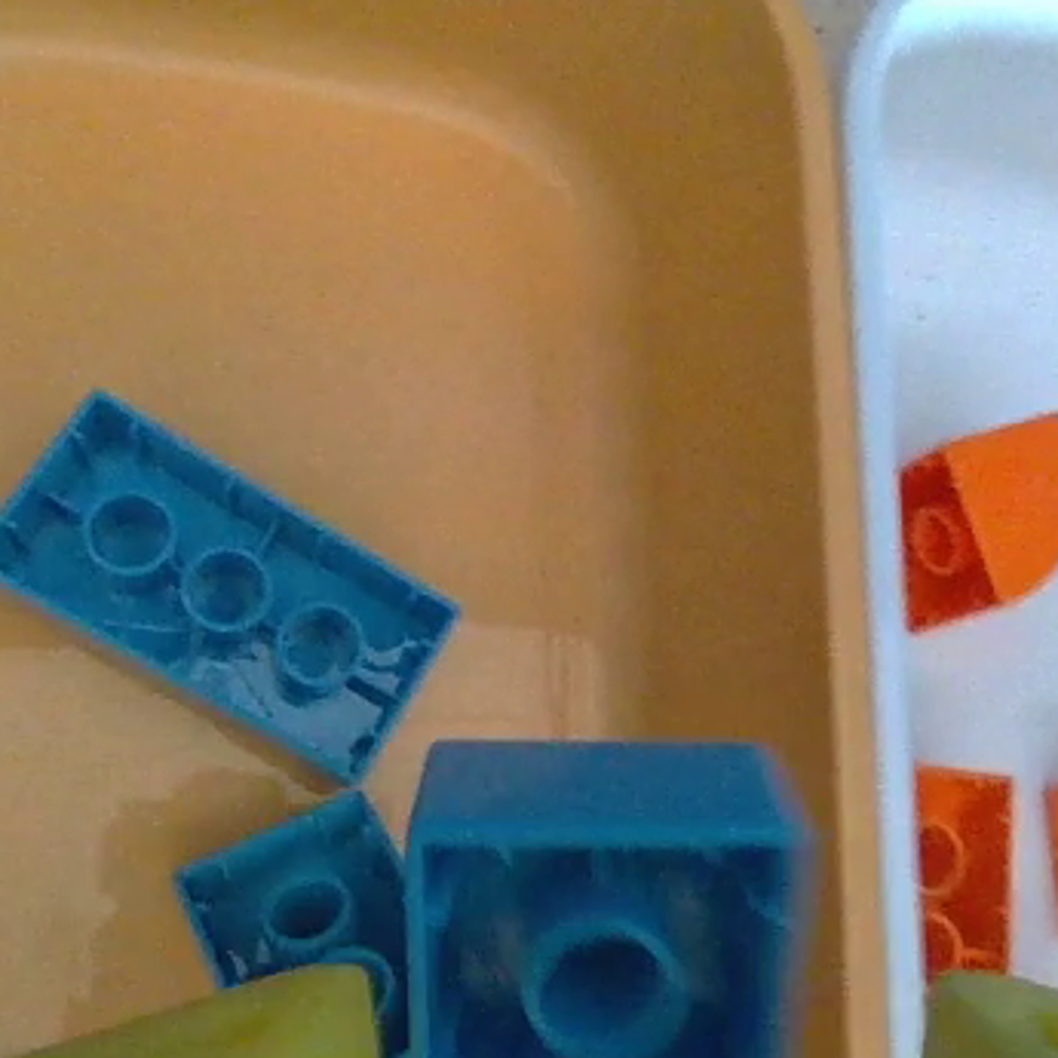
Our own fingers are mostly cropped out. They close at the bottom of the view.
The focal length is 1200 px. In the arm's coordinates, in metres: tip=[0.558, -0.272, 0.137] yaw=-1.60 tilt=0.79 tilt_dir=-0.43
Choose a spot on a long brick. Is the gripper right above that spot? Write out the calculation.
Long brick: pixel (219, 587)
Where the gripper would land: (647, 1032)
Error right in the image ≈ -0.034 m
Error up in the image ≈ 0.054 m
Image right, in the arm's axes = (cos(yaw), sin(yaw)) = (cos(-1.60), sin(-1.60)) = (-0.029, -1.000)
Image up, in the arm's axes = (-sin(yaw), cos(yaw)) = (1.000, -0.029)
Move = error right × image right + error up × image up = -0.034 × (-0.029, -1.000) + 0.054 × (1.000, -0.029) = (0.055, 0.032) m
Goal = tip + move = (0.558, -0.272) + (0.055, 0.032) = (0.613, -0.240) m
Distance to move = √(0.055² + 0.032²) = 0.064 m
Lined up (within 0.02 m)? 0.064 ≥ 0.02, so no
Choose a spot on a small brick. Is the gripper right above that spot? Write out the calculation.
Small brick: pixel (289, 897)
Where the gripper would land: (647, 1032)
Error right in the image ≈ -0.020 m
Error up in the image ≈ 0.009 m
Image right, in the arm's axes = (cos(yaw), sin(yaw)) = (cos(-1.60), sin(-1.60)) = (-0.029, -1.000)
Image up, in the arm's axes = (-sin(yaw), cos(yaw)) = (1.000, -0.029)
Move = error right × image right + error up × image up = -0.020 × (-0.029, -1.000) + 0.009 × (1.000, -0.029) = (0.010, 0.020) m
Goal = tip + move = (0.558, -0.272) + (0.010, 0.020) = (0.568, -0.252) m
Distance to move = √(0.010² + 0.020²) = 0.022 m
Lined up (within 0.02 m)? 0.022 ≥ 0.02, so no
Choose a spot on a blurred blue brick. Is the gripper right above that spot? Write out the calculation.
Blurred blue brick: pixel (587, 872)
Where the gripper would land: (647, 1032)
Error right in the image ≈ -0.007 m
Error up in the image ≈ 0.012 m
Image right, in the arm's axes = (cos(yaw), sin(yaw)) = (cos(-1.60), sin(-1.60)) = (-0.029, -1.000)
Image up, in the arm's axes = (-sin(yaw), cos(yaw)) = (1.000, -0.029)
Move = error right × image right + error up × image up = -0.007 × (-0.029, -1.000) + 0.012 × (1.000, -0.029) = (0.012, 0.007) m
Goal = tip + move = (0.558, -0.272) + (0.012, 0.007) = (0.570, -0.265) m
Distance to move = √(0.012² + 0.007²) = 0.014 m
Lined up (within 0.02 m)? 0.014 < 0.02, so yes
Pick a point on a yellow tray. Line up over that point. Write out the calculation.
Yellow tray: pixel (418, 228)
Where the gripper would land: (647, 1032)
Error right in the image ≈ -0.005 m
Error up in the image ≈ 0.130 m
Image right, in the arm's axes = (cos(yaw), sin(yaw)) = (cos(-1.60), sin(-1.60)) = (-0.029, -1.000)
Image up, in the arm's axes = (-sin(yaw), cos(yaw)) = (1.000, -0.029)
Move = error right × image right + error up × image up = -0.005 × (-0.029, -1.000) + 0.130 × (1.000, -0.029) = (0.130, 0.001) m
Goal = tip + move = (0.558, -0.272) + (0.130, 0.001) = (0.688, -0.271) m
Distance to move = √(0.130² + 0.001²) = 0.130 m
Lined up before the move (within 0.02 m)? 0.130 ≥ 0.02, so no
